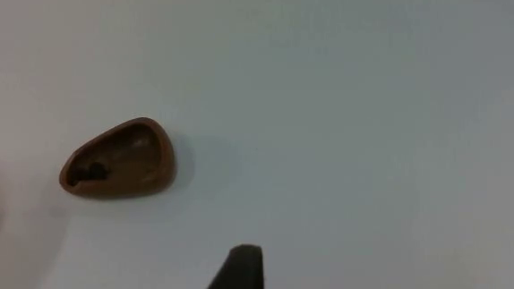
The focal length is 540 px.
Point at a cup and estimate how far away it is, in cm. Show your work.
Location: (119, 159)
Opposite edges: (60, 184), (173, 146)
Size in pixels = sqrt((173 - 60)^2 + (184 - 146)^2) = 119 px
Real size: about 9.5 cm
Depth = focal length * real size / size in pixels = 540 * 9.5 / 119 = 43.1 cm
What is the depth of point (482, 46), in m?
0.566
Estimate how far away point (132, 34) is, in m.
0.604
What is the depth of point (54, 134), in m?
0.513
